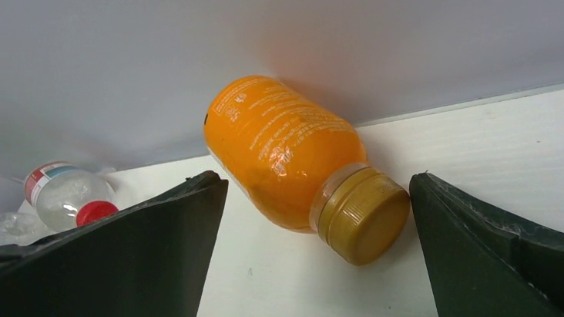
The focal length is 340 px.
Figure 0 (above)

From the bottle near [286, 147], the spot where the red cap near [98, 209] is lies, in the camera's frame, 180 millimetres to the left, 58 millimetres down and 145 millimetres forward.
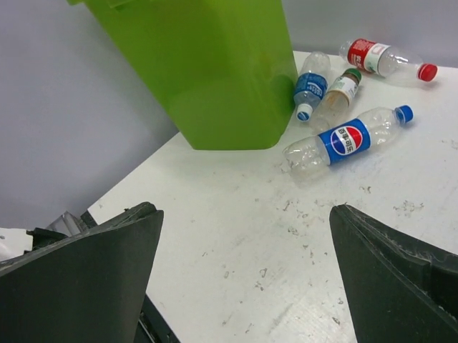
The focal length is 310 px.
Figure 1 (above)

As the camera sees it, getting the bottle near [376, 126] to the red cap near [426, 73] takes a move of 118 millimetres to the right, 109 millimetres up and 56 millimetres forward.
